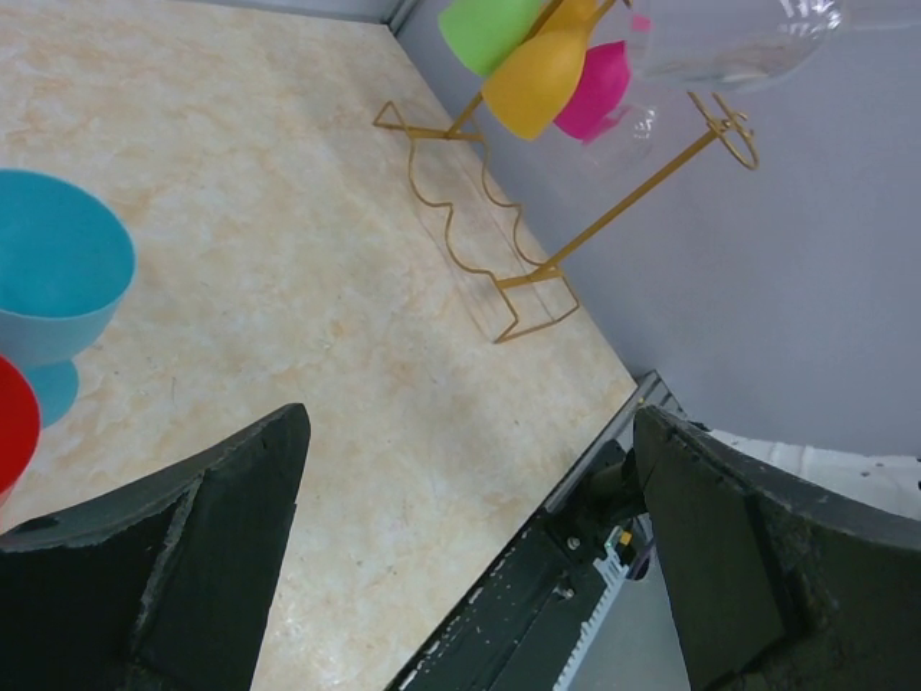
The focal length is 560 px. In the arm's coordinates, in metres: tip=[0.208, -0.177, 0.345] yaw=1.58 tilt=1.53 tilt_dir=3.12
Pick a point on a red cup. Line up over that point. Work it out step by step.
Red cup: at (20, 421)
Where the gripper would land: (187, 621)
Error right in the image ≈ -0.115 m
Error up in the image ≈ 0.041 m
Image right, in the arm's axes = (cos(yaw), sin(yaw)) = (cos(1.58), sin(1.58)) = (-0.009, 1.000)
Image up, in the arm's axes = (-sin(yaw), cos(yaw)) = (-1.000, -0.009)
Move = error right × image right + error up × image up = -0.115 × (-0.009, 1.000) + 0.041 × (-1.000, -0.009) = (-0.040, -0.115) m
Target = tip + move = (0.208, -0.177) + (-0.040, -0.115) = (0.168, -0.292) m
Length of the move = √((-0.040)² + (-0.115)²) = 0.122 m
Lined up before the move (within 0.02 m)? 0.122 ≥ 0.02, so no
